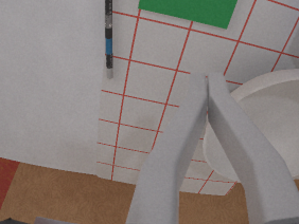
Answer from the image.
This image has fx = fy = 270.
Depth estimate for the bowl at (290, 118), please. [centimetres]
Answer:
roughly 32.6 cm
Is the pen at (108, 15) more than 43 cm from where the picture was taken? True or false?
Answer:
false
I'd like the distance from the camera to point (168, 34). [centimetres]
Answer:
roughly 26.2 cm
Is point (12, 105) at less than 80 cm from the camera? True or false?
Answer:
true
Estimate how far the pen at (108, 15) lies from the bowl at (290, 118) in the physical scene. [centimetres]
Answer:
roughly 26.2 cm
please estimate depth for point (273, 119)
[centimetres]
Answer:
roughly 32.9 cm
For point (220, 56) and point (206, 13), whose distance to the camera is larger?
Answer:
point (220, 56)
